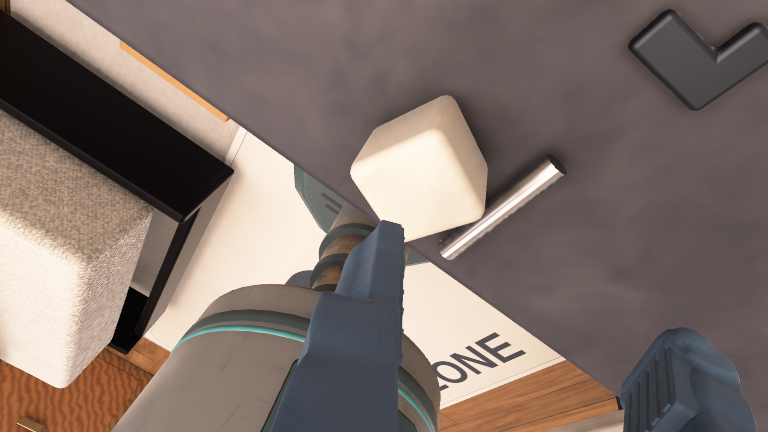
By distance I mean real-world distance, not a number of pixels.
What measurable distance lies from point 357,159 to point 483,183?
0.062 m

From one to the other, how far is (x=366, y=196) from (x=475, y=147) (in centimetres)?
6.1

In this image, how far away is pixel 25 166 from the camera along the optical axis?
887 mm

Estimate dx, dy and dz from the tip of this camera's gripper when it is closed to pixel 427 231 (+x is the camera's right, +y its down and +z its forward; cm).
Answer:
(1.7, -1.0, 3.6)

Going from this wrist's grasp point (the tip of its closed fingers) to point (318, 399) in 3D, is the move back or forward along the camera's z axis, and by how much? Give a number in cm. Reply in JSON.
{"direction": "back", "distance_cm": 8.5}

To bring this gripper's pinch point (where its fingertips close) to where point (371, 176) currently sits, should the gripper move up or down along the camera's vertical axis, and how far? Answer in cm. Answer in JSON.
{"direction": "up", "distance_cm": 3.6}

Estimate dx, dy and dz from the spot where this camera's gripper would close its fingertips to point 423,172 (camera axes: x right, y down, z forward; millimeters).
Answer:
(13, -37, 17)

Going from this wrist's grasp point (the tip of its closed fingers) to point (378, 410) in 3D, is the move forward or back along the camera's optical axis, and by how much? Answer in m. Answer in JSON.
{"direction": "back", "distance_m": 0.084}

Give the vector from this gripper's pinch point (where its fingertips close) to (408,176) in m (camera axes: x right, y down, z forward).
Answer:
(0.007, -0.035, 0.020)

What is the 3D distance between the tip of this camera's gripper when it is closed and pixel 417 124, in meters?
0.064

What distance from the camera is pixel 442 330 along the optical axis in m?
1.444

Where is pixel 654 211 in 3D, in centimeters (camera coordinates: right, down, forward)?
(14.3, -0.2, 20.4)

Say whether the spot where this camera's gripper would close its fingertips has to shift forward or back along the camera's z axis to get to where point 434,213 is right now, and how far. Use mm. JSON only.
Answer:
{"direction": "forward", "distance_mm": 28}

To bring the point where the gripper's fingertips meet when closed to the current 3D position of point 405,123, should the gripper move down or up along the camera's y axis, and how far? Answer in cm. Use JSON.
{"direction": "up", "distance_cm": 6.2}

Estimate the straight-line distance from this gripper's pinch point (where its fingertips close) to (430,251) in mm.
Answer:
114

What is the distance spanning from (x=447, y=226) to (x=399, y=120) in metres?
0.059

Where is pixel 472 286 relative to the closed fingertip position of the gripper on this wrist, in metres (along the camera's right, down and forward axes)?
(0.058, 0.032, 0.120)

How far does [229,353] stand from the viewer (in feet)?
1.185

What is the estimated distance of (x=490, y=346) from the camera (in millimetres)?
1430

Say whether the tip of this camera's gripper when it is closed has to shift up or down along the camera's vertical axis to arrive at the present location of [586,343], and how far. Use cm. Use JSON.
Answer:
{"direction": "down", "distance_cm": 7.4}
